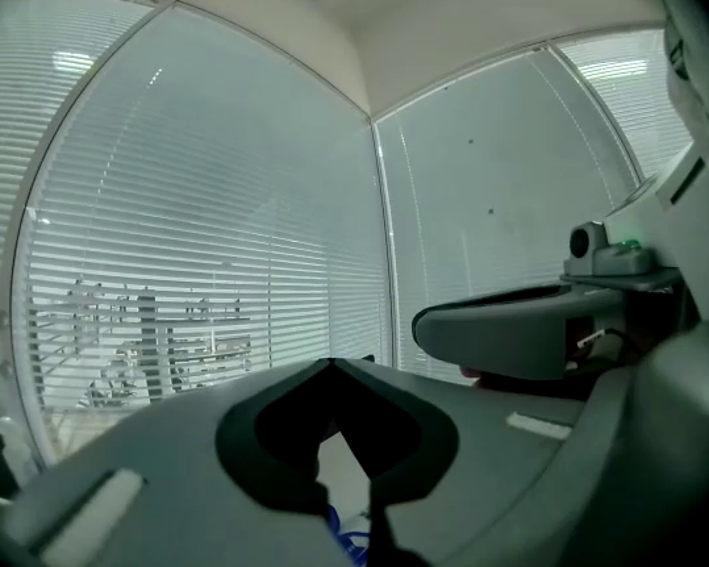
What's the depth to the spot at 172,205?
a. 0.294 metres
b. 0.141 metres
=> a
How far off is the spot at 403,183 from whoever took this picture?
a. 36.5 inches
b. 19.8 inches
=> a
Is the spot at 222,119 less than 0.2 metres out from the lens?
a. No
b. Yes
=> a
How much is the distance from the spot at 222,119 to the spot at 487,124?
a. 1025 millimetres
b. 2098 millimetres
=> a
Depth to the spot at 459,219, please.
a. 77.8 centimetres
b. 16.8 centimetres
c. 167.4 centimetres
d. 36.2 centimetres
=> a
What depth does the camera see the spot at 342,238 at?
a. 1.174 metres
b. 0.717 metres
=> b
